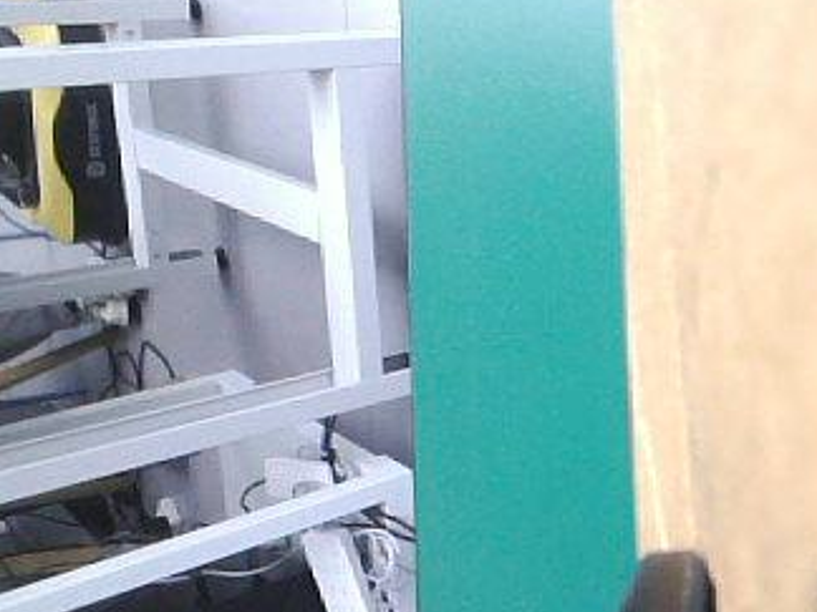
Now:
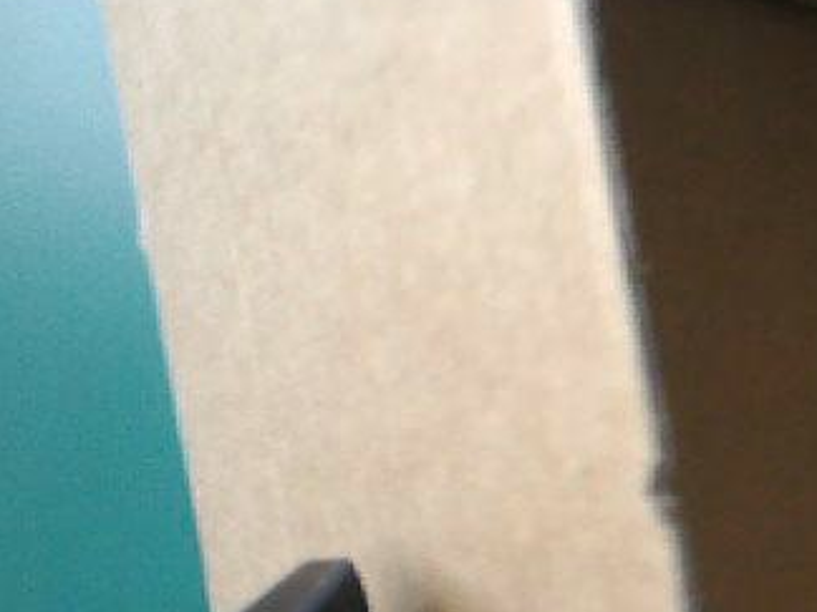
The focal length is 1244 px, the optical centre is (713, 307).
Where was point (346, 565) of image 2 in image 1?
on the gripper
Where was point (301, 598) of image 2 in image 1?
on the gripper
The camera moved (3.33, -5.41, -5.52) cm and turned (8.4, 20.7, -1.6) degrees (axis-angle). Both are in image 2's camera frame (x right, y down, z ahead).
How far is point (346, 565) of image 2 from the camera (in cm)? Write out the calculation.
In image 1: it moves with the camera, so can't triangulate
Depth by eye ≈ 11.4 cm
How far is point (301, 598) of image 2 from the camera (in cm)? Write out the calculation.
In image 1: it moves with the camera, so can't triangulate
Depth by eye ≈ 10.6 cm
